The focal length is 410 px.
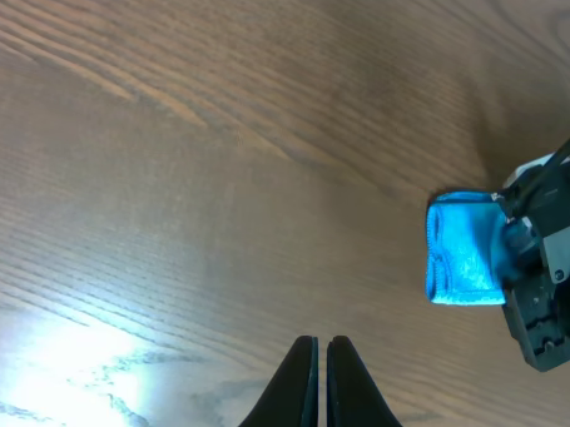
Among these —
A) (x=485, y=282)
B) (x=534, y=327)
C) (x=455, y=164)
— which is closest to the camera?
(x=534, y=327)

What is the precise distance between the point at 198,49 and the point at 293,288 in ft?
0.719

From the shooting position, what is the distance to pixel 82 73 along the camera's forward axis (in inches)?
13.18

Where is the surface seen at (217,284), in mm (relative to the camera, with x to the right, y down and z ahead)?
(-55, 59, 344)

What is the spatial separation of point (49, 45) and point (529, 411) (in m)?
0.543

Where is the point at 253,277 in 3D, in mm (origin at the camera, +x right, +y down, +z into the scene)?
(-25, 54, 349)

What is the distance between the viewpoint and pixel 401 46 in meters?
0.381

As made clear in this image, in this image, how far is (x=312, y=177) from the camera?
0.361 m

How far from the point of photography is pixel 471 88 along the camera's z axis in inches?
15.39

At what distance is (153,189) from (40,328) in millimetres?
133

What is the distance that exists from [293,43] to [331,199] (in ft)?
0.473

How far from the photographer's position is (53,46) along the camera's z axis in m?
0.332

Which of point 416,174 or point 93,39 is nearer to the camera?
point 93,39

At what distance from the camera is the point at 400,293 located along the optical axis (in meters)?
0.369

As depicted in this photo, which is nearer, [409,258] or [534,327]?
[534,327]

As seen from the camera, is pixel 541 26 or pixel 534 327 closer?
pixel 534 327

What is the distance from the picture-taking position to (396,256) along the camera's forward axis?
1.214ft

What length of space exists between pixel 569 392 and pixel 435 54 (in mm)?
372

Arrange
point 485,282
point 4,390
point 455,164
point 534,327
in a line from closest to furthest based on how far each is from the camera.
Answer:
point 534,327 < point 4,390 < point 485,282 < point 455,164

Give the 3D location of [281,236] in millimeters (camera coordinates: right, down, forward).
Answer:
(-2, 19, 354)

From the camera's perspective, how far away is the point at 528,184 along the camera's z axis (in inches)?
9.70

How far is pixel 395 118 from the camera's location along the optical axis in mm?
376

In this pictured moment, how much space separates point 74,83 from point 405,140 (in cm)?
28.4
